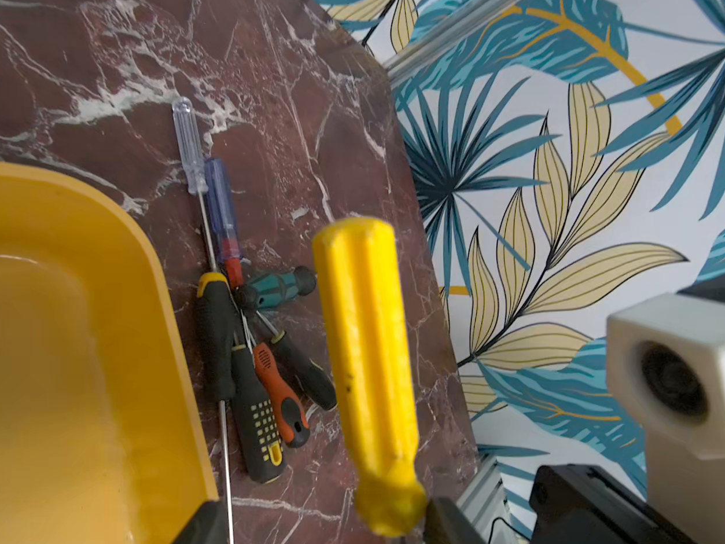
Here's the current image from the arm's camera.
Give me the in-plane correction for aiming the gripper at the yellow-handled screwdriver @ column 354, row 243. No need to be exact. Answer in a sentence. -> To face the yellow-handled screwdriver @ column 354, row 243 head-on, the hand should translate 1 centimeter right and 6 centimeters up.
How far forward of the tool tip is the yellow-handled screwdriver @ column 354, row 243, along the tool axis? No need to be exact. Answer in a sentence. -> The fingertips would come level with the yellow-handled screwdriver @ column 354, row 243 after a forward move of 1 centimeter.
